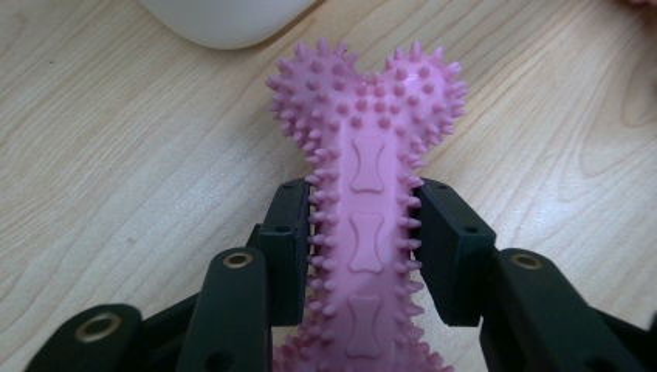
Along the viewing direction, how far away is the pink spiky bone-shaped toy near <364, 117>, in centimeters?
It's about 8.1 centimeters away.
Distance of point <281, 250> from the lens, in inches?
Approximately 2.8 inches.
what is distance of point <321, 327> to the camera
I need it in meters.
Estimated at 0.072 meters.
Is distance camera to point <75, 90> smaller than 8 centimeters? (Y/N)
N
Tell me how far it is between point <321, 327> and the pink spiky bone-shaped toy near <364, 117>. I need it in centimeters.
4.9 centimeters
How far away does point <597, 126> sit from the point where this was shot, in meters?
About 0.141 meters.
